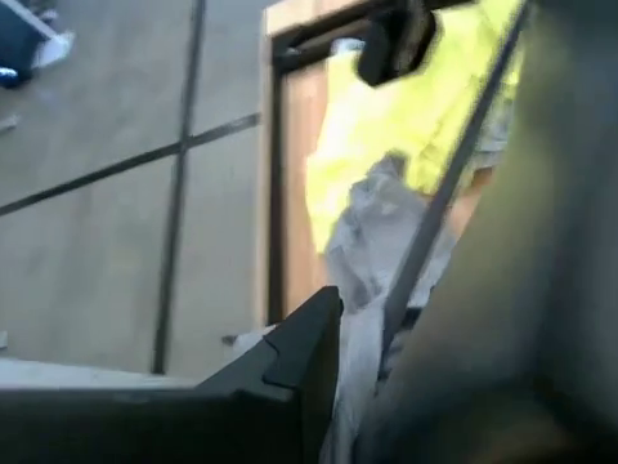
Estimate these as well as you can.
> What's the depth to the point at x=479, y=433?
about 7.4 centimeters
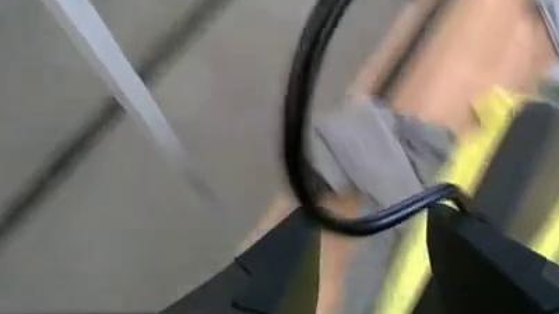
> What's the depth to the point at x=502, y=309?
about 6.6 centimeters
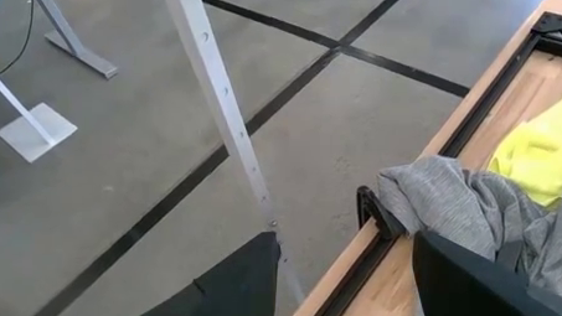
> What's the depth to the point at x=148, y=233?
about 154.6 centimeters
